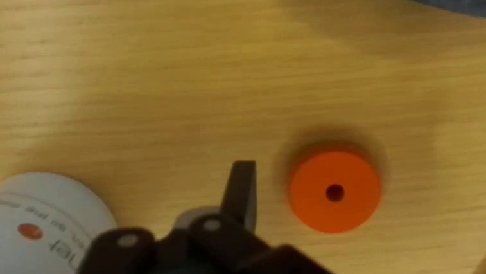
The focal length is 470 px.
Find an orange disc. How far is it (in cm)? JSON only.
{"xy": [336, 175], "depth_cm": 18.4}
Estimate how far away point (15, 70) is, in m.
0.180
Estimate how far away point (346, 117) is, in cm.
18.6
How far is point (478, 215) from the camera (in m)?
0.199
